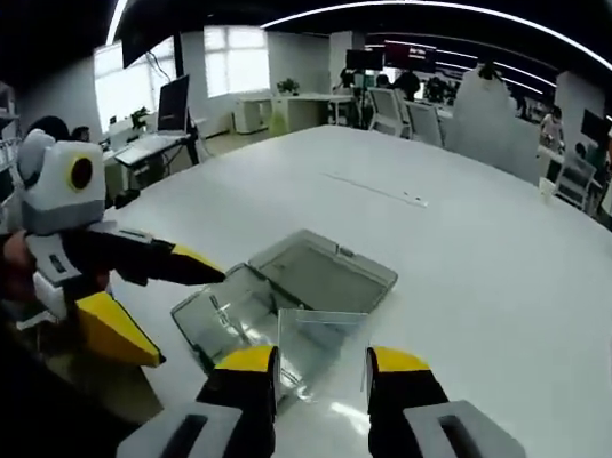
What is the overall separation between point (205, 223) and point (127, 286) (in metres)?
0.210

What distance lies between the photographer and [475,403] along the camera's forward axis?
156 mm

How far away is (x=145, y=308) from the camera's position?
0.290 m

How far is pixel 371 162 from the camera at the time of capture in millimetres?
731

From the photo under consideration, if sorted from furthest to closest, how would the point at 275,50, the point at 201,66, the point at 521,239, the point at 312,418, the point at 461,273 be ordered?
the point at 275,50
the point at 201,66
the point at 521,239
the point at 461,273
the point at 312,418

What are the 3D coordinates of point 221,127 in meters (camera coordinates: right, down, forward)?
(-1.776, -2.145, 4.534)

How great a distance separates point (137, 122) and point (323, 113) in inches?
133.99

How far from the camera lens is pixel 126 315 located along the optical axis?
8.2cm

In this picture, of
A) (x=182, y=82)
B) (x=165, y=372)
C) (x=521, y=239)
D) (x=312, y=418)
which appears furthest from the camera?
(x=182, y=82)

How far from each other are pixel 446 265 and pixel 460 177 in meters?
0.474

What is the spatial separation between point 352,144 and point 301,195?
50.0 cm

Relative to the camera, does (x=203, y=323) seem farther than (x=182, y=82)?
No

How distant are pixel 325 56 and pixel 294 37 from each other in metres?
1.100

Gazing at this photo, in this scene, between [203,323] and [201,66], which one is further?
[201,66]

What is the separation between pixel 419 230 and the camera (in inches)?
16.62

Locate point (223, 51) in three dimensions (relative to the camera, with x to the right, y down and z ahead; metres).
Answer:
(-1.717, -3.671, 3.776)

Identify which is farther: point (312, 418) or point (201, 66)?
point (201, 66)

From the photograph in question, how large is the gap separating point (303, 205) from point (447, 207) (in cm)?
33.5

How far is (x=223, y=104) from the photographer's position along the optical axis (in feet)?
14.226

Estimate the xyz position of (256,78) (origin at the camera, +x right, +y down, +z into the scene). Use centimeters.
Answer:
(-110.3, -334.3, 451.0)

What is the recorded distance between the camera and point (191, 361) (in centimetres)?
22.8

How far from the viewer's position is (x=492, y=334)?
223 mm

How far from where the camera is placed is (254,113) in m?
4.455
